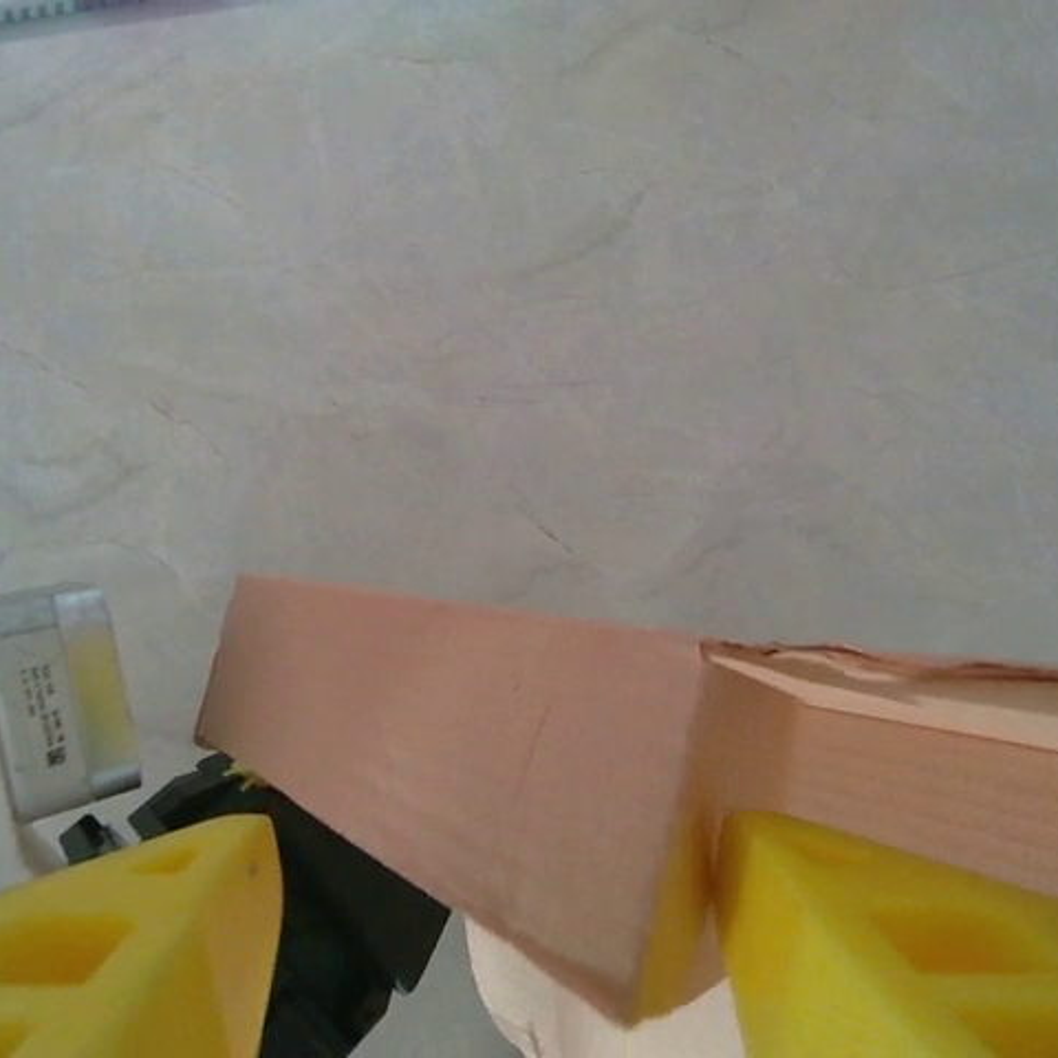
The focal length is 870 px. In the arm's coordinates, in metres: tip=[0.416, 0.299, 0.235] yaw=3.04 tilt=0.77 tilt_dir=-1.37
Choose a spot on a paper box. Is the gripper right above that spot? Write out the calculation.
Paper box: at (543, 770)
Going straight down, the gripper lands at: (513, 852)
Gap right in the image ≈ 0.003 m
Gap up in the image ≈ 0.009 m
Image right, in the arm's axes = (cos(yaw), sin(yaw)) = (cos(3.04), sin(3.04)) = (-0.995, 0.101)
Image up, in the arm's axes = (-sin(yaw), cos(yaw)) = (-0.101, -0.995)
Move = gap right * image right + gap up * image up = 0.003 * (-0.995, 0.101) + 0.009 * (-0.101, -0.995) = (-0.004, -0.009) m
Goal = tip + move = (0.416, 0.299) + (-0.004, -0.009) = (0.412, 0.290) m
Distance to move = sqrt((-0.004)^2 + (-0.009)^2) = 0.010 m
Lined up (within 0.02 m)? 0.010 < 0.02, so yes
